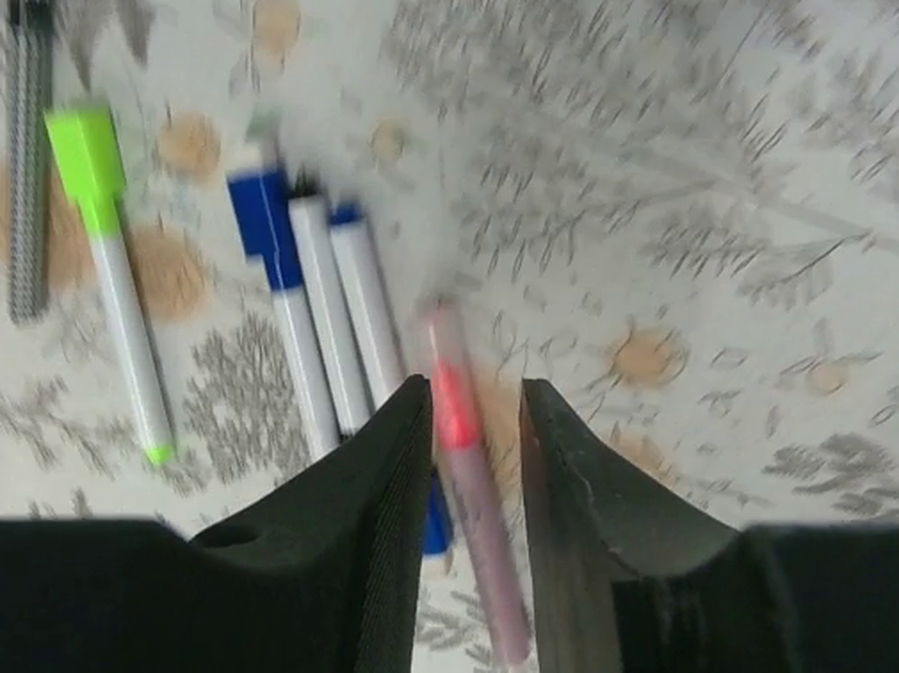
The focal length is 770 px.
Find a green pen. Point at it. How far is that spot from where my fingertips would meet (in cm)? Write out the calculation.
Where the fingertips would meet: at (476, 395), depth ≈ 14.9 cm
Green pen: at (82, 136), depth ≈ 20.7 cm
Forward = object depth - fingertip depth = 20.7 - 14.9 = 5.8 cm
Right of the fingertips ≈ -10.7 cm
Down from the fingertips ≈ -6.3 cm
Distance = √(forward² + right² + down²) = √(5.8² + (-10.7)² + (-6.3)²) = 13.7 cm
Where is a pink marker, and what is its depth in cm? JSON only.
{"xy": [454, 406], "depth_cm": 21.8}
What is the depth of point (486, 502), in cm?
23.0
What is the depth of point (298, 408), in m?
0.233
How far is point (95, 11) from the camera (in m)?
0.207
